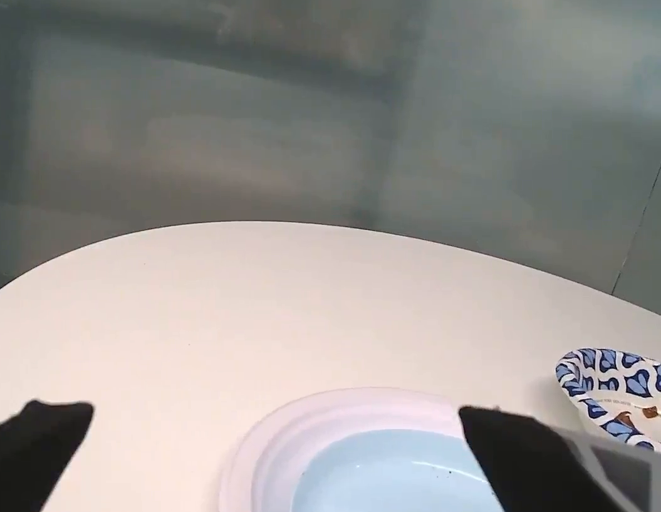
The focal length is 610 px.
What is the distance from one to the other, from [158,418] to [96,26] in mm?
662

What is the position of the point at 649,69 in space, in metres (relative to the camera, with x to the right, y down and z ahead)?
(0.506, -0.293, 0.947)

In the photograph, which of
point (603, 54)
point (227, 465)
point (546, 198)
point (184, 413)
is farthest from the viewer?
point (546, 198)

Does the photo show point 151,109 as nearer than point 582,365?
No

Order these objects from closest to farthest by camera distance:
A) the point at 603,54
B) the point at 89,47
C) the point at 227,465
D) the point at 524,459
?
the point at 524,459 → the point at 227,465 → the point at 89,47 → the point at 603,54

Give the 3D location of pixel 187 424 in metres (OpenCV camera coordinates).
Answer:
(-0.087, 0.106, 0.372)

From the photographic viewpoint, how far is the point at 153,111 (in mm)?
875

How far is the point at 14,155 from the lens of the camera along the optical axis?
868 mm

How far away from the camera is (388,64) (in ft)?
2.938

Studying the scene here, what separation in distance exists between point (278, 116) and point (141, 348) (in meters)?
0.541

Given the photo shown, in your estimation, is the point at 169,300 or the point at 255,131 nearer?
the point at 169,300

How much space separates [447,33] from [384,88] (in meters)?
0.120

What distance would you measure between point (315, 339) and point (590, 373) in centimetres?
23.8

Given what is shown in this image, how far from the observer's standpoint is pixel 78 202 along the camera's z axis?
0.907m

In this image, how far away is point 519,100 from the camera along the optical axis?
0.939 metres

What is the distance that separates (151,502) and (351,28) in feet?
2.425

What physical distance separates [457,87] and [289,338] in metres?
0.565

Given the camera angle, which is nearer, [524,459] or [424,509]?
[524,459]

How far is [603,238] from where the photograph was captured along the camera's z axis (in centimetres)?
104.0

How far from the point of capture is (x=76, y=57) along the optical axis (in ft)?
2.732

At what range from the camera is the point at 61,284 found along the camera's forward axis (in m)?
0.505

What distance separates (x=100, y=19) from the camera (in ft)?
2.690

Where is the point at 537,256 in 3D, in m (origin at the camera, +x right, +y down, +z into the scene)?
(0.351, 0.001, 1.036)
